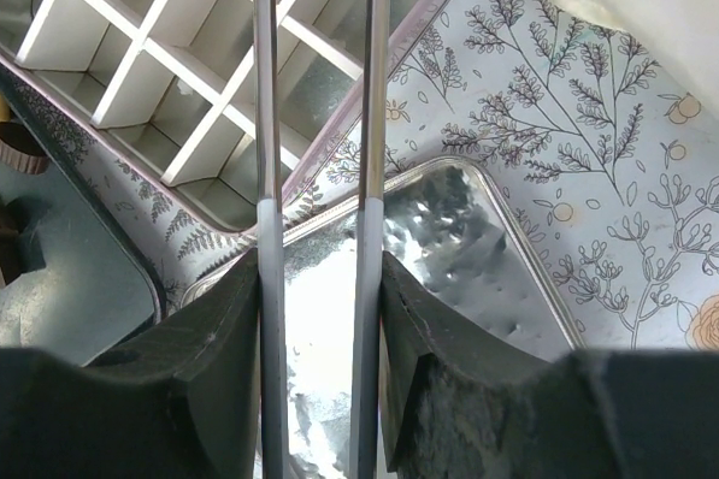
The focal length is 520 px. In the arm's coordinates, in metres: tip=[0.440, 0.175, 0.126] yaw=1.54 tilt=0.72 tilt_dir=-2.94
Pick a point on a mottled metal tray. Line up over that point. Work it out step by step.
Mottled metal tray: pixel (455, 238)
Spot straight below the gripper: (373, 189)
Gap right in the image ≈ 0.042 m
Gap up in the image ≈ -0.024 m
Image right, in the arm's axes = (cos(yaw), sin(yaw)) = (cos(1.54), sin(1.54)) = (0.031, 1.000)
Image up, in the arm's axes = (-sin(yaw), cos(yaw)) = (-1.000, 0.031)
Move = gap right · image right + gap up · image up = 0.042 · (0.031, 1.000) + (-0.024) · (-1.000, 0.031) = (0.025, 0.041) m
Target = tip + move = (0.440, 0.175) + (0.025, 0.041) = (0.465, 0.216) m
Distance to move = √(0.025² + 0.041²) = 0.048 m
Lined up to begin with (within 0.02 m)? 0.048 ≥ 0.02, so no
